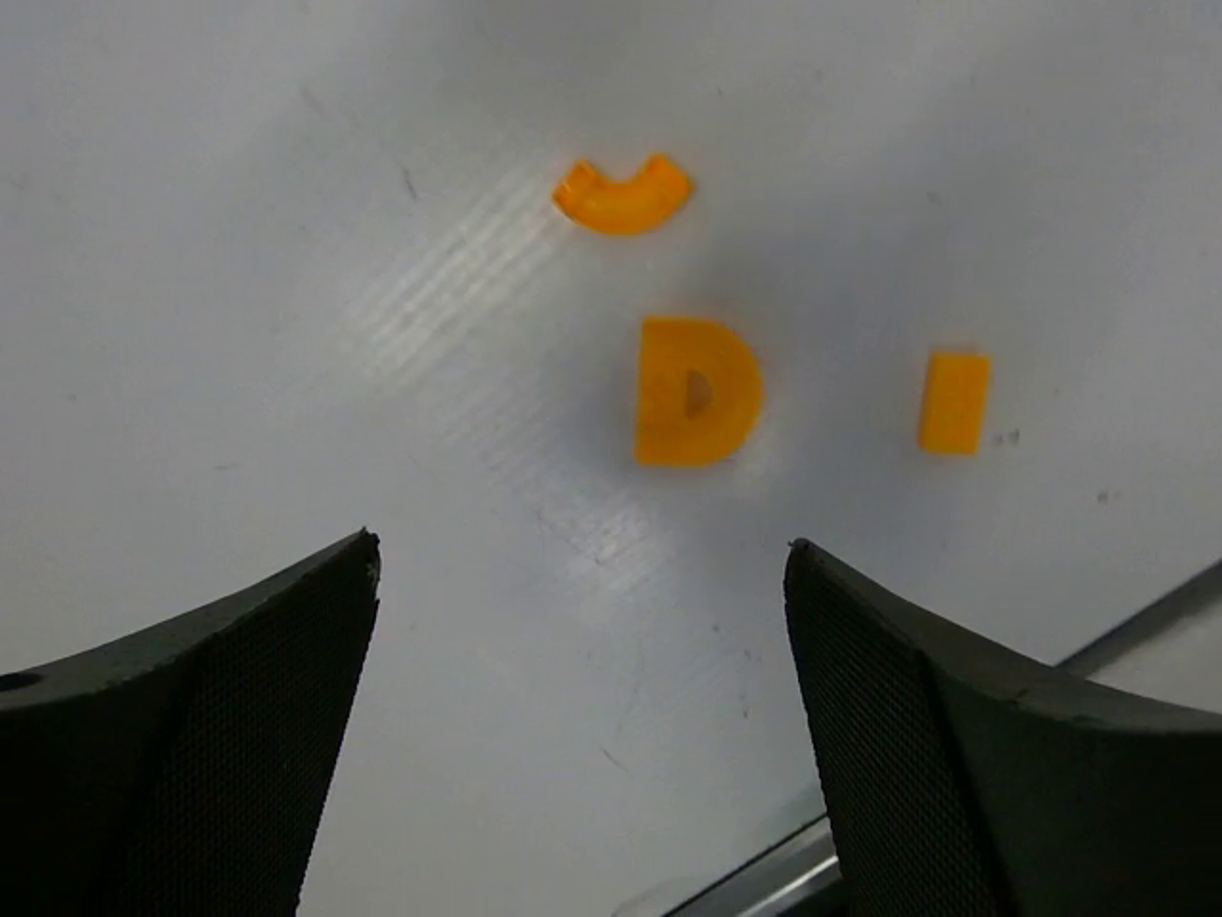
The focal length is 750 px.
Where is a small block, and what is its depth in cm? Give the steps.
Location: (951, 400)
Endpoints: (947, 454), (961, 351)
Span in pixels = sqrt((961 - 947)^2 + (454 - 351)^2) = 104 px
True span: about 3.3 cm
Distance from the camera = focal length * true span / span in pixels = 750 * 3.3 / 104 = 23.8 cm
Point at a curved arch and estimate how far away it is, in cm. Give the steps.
Location: (623, 193)
Endpoints: (553, 203), (693, 189)
Span in pixels = sqrt((693 - 553)^2 + (203 - 189)^2) = 141 px
True span: about 4.3 cm
Distance from the camera = focal length * true span / span in pixels = 750 * 4.3 / 141 = 22.9 cm
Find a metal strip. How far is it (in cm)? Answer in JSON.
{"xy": [1146, 623], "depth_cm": 26.2}
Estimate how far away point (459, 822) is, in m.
0.296
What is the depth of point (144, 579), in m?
0.273
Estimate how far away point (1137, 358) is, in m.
0.238
